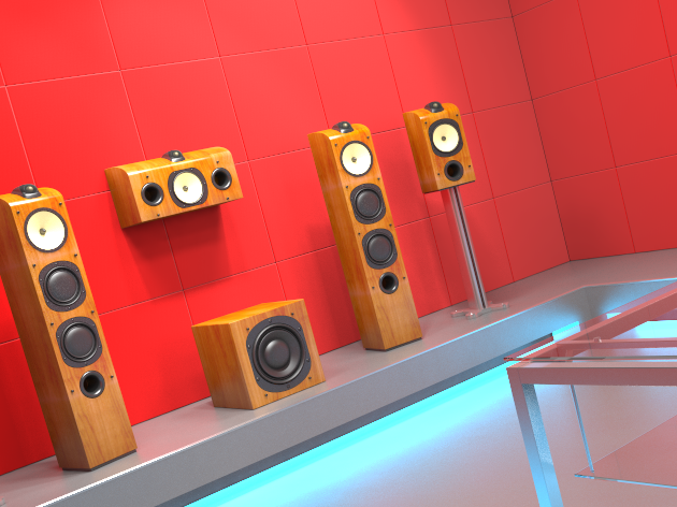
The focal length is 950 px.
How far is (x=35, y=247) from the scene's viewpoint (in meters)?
3.43

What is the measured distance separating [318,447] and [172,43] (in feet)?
6.37

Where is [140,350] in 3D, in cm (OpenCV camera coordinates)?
(-86, 42, 419)

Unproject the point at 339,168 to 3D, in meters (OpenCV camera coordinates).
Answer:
(0.00, -0.38, 4.25)

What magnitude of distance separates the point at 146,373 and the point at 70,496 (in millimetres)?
1062

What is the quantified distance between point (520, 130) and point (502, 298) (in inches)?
46.1

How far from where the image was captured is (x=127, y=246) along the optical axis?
421 cm

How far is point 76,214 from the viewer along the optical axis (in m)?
4.10

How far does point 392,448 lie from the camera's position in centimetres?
361

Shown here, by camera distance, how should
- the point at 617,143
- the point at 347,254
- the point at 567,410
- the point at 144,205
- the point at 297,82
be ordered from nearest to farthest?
the point at 567,410 < the point at 144,205 < the point at 347,254 < the point at 297,82 < the point at 617,143

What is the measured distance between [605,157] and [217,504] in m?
3.07

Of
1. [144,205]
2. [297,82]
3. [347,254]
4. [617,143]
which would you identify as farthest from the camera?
[617,143]

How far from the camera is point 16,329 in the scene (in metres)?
3.92

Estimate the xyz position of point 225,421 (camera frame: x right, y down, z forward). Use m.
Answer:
(-0.44, 0.65, 3.70)

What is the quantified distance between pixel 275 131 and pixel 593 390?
2002 mm

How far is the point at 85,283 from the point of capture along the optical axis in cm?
354

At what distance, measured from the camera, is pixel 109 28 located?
4270mm

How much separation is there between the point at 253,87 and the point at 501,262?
1.77 meters

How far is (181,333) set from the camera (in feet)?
14.1

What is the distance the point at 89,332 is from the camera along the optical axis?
3.52 m

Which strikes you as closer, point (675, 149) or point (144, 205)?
point (144, 205)

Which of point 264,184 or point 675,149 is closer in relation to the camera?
point 264,184
